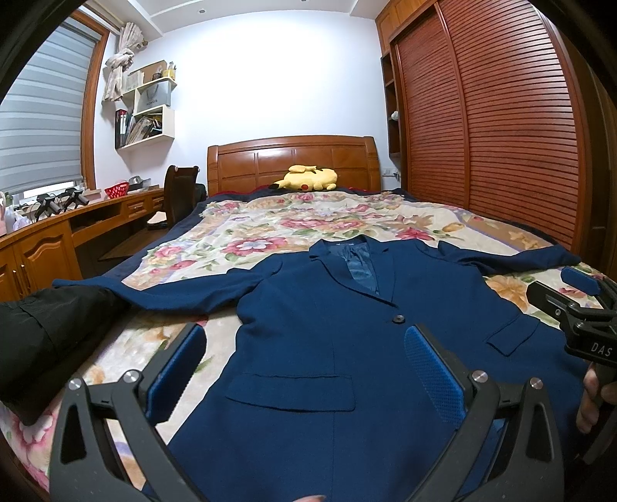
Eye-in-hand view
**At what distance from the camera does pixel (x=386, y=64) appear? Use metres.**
approximately 1.588 meters

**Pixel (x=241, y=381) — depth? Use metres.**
approximately 0.220 meters

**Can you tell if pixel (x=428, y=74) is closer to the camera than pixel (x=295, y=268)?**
no

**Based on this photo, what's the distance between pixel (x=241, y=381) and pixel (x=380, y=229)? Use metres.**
approximately 0.732 meters

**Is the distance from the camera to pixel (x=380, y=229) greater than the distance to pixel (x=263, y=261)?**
yes

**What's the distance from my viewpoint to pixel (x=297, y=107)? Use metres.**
approximately 1.770 meters

